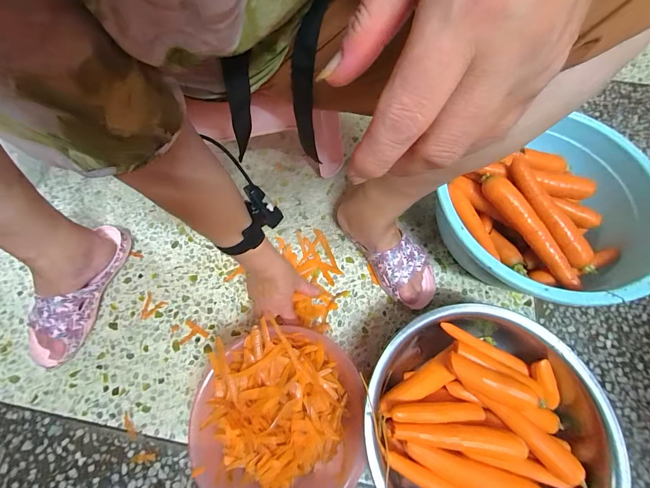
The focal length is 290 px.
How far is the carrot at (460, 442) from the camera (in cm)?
41.7
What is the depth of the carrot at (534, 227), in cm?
48.7
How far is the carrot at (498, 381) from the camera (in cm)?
43.3
